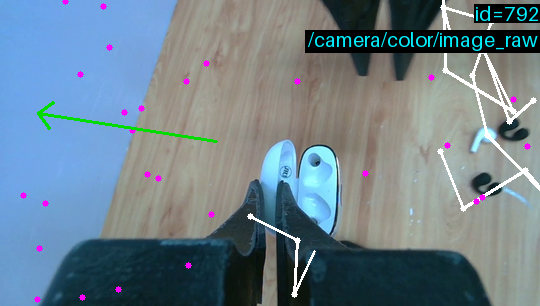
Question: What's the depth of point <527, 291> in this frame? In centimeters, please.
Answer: 27.5 cm

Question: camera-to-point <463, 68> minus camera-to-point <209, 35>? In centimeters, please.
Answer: -17.6 cm

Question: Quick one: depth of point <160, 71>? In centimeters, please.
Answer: 55.0 cm

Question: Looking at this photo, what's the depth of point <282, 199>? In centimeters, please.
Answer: 11.5 cm

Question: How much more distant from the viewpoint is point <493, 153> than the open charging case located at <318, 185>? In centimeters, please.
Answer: 16.6 cm

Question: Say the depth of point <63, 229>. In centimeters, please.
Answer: 43.3 cm

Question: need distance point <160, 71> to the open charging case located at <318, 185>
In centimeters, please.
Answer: 50.7 cm

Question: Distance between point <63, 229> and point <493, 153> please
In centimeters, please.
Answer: 61.4 cm

